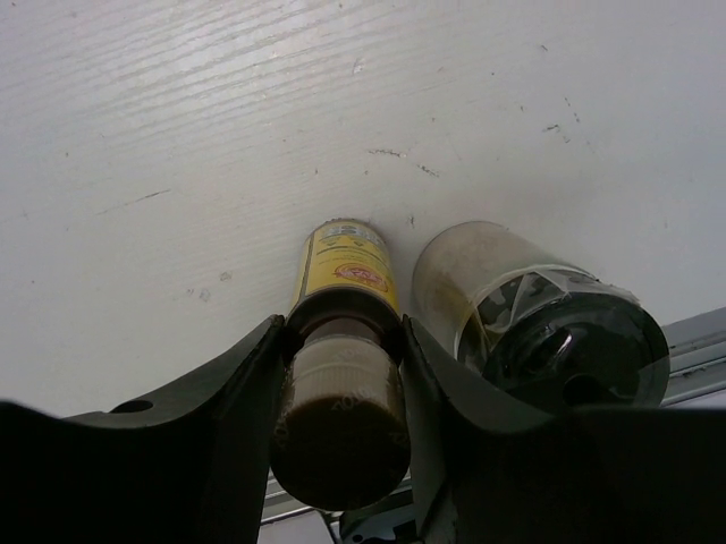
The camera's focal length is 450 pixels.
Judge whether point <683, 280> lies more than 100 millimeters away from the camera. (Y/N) Y
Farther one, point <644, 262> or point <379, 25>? point <644, 262>
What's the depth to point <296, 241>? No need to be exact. 226 millimeters
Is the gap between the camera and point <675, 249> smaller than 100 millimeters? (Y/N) N
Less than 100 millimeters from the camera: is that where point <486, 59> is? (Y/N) N
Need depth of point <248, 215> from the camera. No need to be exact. 220 millimeters
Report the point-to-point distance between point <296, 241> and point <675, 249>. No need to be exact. 207 millimeters
